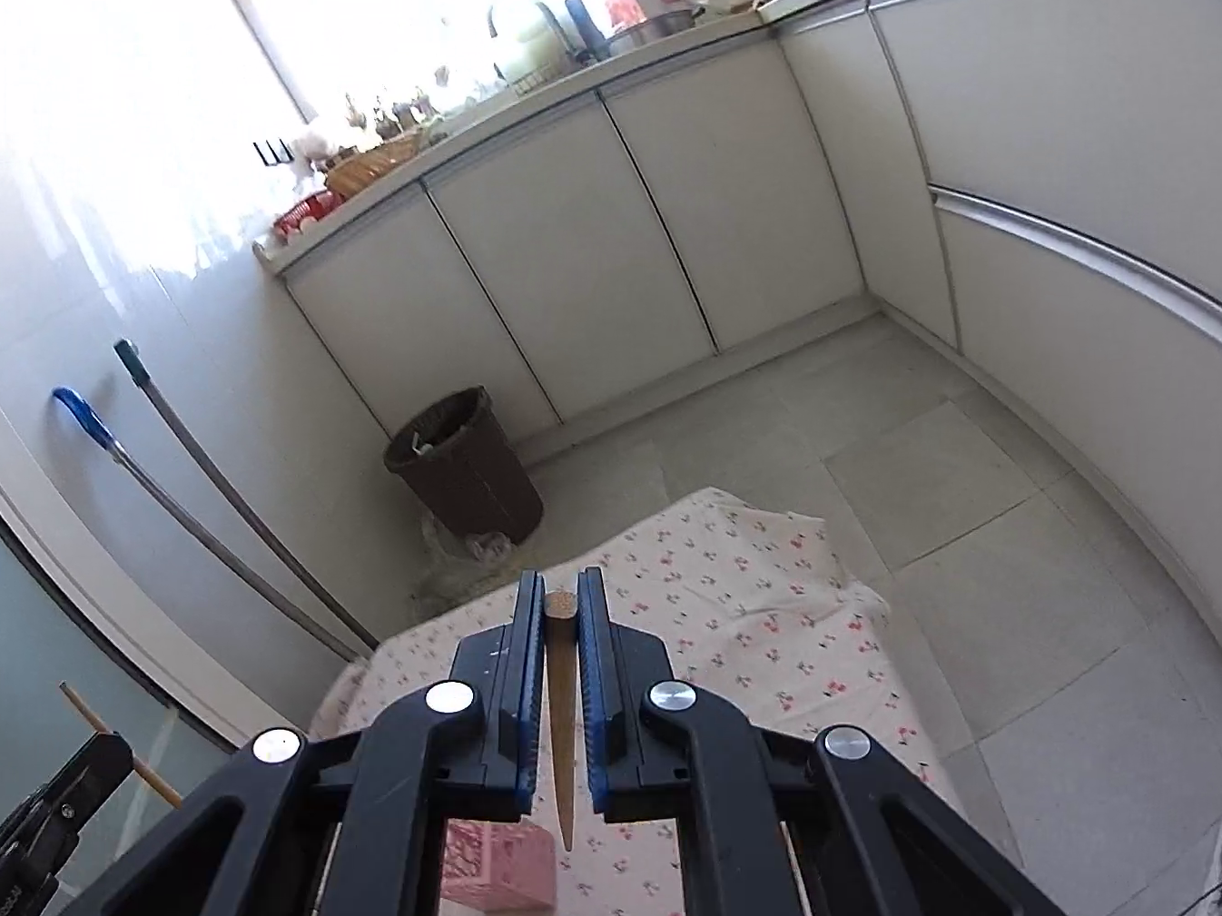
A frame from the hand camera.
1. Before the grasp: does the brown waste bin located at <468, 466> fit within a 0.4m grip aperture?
Yes
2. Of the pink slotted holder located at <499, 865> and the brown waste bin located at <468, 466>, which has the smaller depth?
The pink slotted holder
